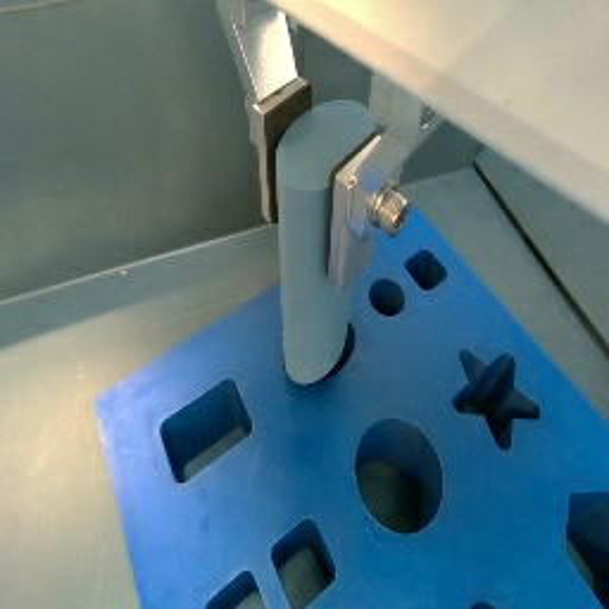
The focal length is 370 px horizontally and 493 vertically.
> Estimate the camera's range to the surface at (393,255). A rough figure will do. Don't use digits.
Twenty-five centimetres
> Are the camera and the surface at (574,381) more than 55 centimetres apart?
No
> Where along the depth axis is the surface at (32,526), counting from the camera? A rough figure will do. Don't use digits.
Twenty-two centimetres
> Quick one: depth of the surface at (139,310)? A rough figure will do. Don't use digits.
Twenty-nine centimetres
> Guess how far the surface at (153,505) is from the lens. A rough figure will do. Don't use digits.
Eighteen centimetres
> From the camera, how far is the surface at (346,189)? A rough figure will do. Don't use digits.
Eleven centimetres
